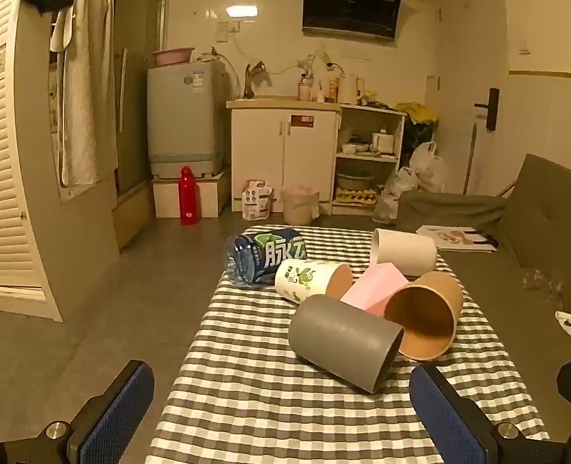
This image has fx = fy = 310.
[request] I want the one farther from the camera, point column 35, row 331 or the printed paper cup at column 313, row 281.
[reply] point column 35, row 331
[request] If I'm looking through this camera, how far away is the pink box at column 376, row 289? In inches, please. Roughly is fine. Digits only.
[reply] 13
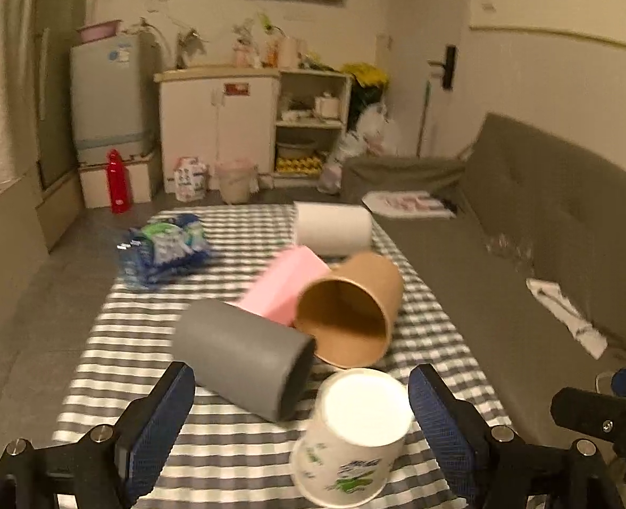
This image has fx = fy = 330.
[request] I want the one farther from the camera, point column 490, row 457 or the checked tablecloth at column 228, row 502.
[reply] checked tablecloth at column 228, row 502
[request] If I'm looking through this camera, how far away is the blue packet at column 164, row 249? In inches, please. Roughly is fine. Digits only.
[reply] 13
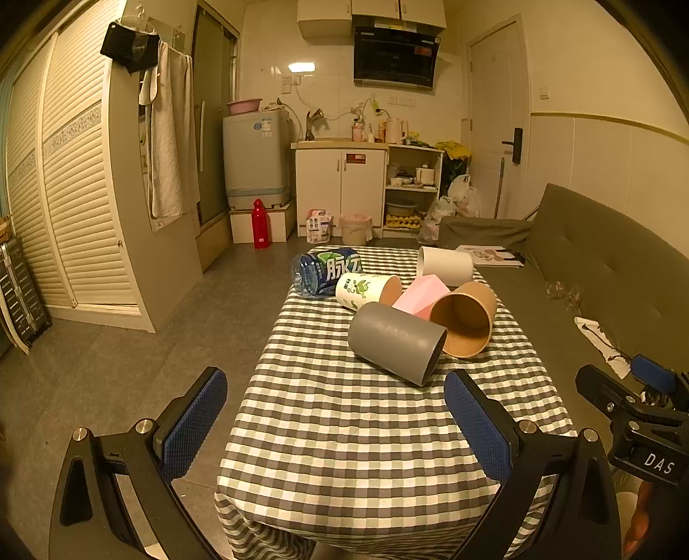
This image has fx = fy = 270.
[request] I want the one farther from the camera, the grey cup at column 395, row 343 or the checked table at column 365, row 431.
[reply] grey cup
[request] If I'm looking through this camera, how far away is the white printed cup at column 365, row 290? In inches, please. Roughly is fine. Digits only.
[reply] 14
